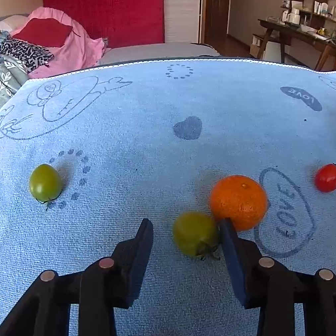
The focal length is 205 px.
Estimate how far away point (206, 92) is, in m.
0.266
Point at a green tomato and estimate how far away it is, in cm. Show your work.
Pixel: (195, 233)
Edge pixels: (173, 238), (217, 229)
Size in pixels = √((217 - 173)² + (238 - 229)²) = 45 px
Actual size ≈ 2.7 cm
Depth = focal length · actual size / size in pixels = 205 · 2.7 / 45 = 12.3 cm
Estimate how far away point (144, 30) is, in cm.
226.7
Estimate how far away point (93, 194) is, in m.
0.150
